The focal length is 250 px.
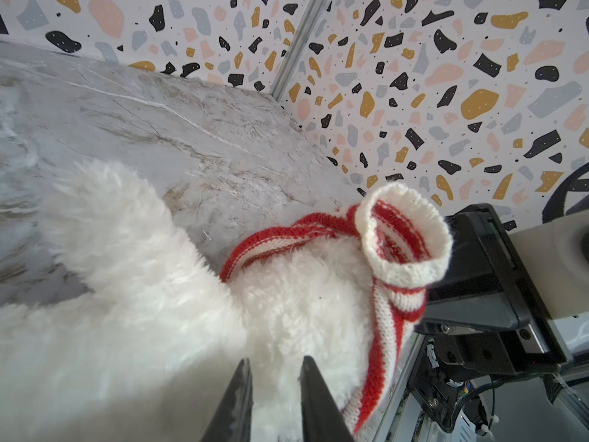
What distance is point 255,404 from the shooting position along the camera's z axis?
3.56 inches

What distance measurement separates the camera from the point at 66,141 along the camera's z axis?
30.4 centimetres

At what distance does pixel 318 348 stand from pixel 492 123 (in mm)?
717

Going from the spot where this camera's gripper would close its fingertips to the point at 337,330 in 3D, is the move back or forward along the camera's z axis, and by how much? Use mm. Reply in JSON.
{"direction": "forward", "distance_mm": 19}

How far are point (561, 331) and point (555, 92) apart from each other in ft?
2.030

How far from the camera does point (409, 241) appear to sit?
120 mm

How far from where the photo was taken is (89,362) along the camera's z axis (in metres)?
0.072

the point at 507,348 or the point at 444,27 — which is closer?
the point at 507,348

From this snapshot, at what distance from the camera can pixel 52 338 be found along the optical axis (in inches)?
2.79

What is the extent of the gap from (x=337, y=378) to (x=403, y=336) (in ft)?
0.122

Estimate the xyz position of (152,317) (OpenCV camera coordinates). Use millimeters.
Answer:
(-49, 31, 81)

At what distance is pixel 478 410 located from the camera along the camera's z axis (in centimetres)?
42.3

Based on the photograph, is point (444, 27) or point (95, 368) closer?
point (95, 368)

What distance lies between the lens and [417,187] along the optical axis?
710 mm

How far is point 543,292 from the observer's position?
0.159 metres

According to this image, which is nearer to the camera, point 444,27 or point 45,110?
point 45,110

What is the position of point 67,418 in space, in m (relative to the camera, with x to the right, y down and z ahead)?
(-0.070, 0.057, 0.068)

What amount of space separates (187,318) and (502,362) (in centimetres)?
19.7

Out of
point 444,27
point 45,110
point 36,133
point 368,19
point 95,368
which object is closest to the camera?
point 95,368

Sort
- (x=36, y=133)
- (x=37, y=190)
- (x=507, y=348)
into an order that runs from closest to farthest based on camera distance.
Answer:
(x=507, y=348) → (x=37, y=190) → (x=36, y=133)

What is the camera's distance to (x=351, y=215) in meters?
0.127

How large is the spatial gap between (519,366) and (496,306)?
44mm

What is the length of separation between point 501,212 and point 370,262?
693 millimetres

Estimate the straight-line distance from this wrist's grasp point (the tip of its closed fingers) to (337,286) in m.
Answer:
0.046

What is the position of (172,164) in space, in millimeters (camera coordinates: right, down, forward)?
(-194, -82, 381)

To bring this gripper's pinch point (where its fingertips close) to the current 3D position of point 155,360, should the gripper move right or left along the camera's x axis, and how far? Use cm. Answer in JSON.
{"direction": "left", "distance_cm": 3.9}

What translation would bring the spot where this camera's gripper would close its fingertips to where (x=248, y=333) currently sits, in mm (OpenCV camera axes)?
(-12, -10, 12)
